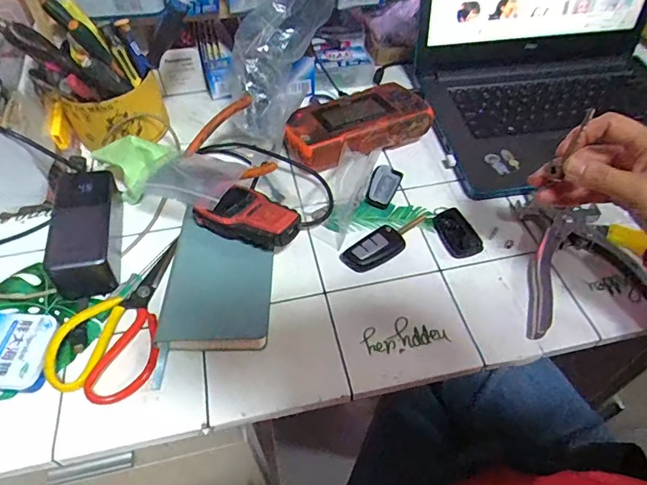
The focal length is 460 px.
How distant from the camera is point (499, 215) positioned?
20.28 inches

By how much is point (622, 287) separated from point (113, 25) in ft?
2.00

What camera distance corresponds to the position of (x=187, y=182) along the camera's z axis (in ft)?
1.51

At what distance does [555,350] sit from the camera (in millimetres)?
417

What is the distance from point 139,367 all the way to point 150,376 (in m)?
0.01

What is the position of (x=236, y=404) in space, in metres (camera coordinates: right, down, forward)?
(-0.073, 0.136, 0.387)

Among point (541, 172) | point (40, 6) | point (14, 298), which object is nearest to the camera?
point (541, 172)

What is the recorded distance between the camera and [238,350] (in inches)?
16.38

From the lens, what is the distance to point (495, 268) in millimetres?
471

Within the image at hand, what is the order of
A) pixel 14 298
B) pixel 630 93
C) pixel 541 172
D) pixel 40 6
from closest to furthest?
pixel 541 172, pixel 14 298, pixel 40 6, pixel 630 93

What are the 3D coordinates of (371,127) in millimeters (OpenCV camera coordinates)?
(57, -134, 542)

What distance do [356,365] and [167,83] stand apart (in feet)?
1.49

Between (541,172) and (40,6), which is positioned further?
(40,6)

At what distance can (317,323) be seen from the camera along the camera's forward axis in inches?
17.11

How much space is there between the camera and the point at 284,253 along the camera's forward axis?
1.599ft

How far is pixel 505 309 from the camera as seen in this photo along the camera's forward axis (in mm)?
443

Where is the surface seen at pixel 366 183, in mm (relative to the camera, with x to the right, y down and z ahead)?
(49, -67, 531)

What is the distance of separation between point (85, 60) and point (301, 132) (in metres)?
0.23

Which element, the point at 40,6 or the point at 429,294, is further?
the point at 40,6

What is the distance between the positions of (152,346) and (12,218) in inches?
9.59

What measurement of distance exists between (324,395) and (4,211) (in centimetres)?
39.9

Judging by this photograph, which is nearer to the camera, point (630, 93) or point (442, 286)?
point (442, 286)

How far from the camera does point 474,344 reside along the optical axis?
1.377ft
